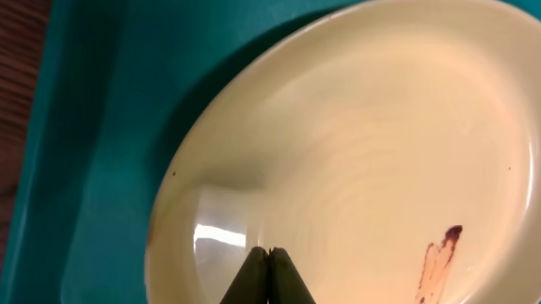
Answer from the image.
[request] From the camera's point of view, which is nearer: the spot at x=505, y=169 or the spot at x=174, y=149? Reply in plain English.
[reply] The spot at x=174, y=149, I think.
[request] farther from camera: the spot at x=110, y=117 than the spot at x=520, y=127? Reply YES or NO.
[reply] NO
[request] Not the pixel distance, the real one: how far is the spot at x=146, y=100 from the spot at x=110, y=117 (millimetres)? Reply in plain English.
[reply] Just about 13mm.
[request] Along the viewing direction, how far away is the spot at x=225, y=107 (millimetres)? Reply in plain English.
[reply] Roughly 98mm from the viewpoint.
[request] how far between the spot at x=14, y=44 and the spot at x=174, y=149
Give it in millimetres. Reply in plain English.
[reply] About 55mm, straight-line.
